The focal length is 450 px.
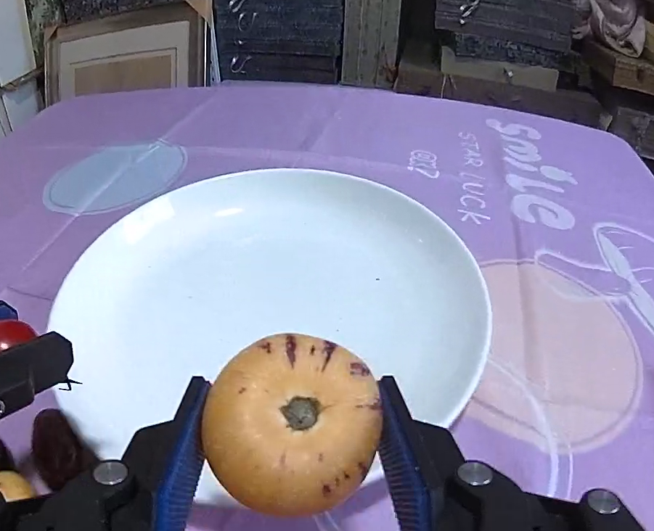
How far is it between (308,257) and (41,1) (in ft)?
5.341

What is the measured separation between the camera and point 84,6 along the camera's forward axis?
4.071ft

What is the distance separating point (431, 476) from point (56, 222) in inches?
16.11

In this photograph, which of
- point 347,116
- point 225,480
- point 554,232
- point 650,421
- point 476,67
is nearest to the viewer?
point 225,480

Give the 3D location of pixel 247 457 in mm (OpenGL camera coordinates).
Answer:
(-17, -42, -91)

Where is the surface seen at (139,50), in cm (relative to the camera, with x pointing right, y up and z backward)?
(-56.7, 67.4, -117.7)

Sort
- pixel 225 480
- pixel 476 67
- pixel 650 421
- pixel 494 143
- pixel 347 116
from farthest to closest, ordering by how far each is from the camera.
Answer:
pixel 476 67, pixel 347 116, pixel 494 143, pixel 650 421, pixel 225 480

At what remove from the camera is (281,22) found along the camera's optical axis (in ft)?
3.864

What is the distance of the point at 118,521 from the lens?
0.060 metres

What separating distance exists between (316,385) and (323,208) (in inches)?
9.58

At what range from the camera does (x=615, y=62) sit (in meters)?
0.907

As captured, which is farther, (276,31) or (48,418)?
(276,31)

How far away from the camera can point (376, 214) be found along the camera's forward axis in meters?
0.320

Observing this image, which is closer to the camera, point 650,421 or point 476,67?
point 650,421

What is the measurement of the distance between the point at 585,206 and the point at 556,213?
0.153ft

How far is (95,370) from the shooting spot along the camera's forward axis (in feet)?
0.724

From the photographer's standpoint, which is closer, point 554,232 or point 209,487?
point 209,487

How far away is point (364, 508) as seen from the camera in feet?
0.614

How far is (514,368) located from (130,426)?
219 millimetres

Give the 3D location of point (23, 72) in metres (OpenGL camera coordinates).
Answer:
(-1.055, 0.701, -1.203)

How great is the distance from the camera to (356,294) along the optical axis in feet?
0.940

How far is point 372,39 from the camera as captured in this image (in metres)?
1.184

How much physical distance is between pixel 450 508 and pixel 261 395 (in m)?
0.050
